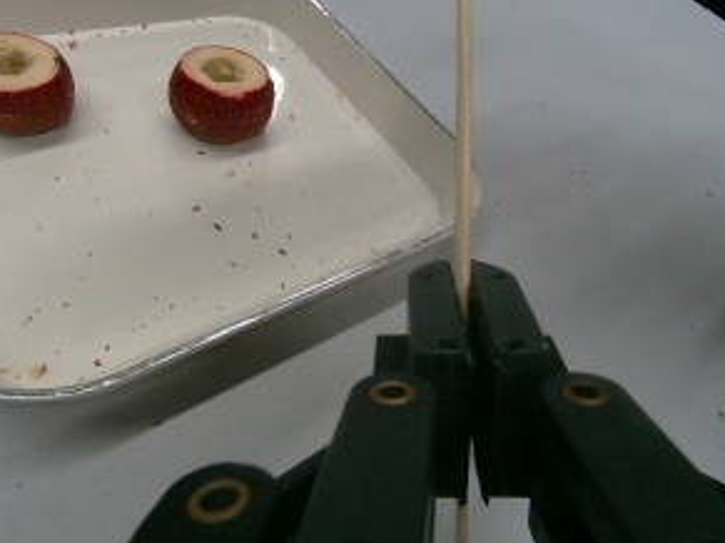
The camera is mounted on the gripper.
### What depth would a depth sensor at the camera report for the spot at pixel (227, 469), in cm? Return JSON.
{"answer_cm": 6.2}

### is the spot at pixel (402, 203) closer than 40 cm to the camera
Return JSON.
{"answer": true}

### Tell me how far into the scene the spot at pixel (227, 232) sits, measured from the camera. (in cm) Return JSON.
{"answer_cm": 15.8}

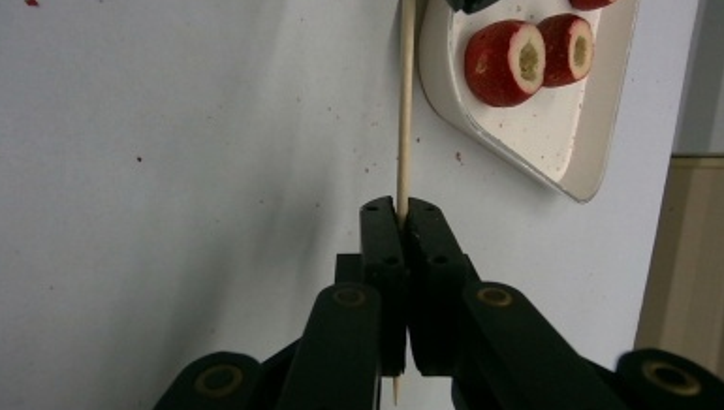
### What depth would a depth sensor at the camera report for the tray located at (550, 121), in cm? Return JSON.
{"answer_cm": 20.6}

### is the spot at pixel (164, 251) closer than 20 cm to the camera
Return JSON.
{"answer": true}

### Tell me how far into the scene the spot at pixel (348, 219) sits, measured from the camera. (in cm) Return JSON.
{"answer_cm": 12.8}

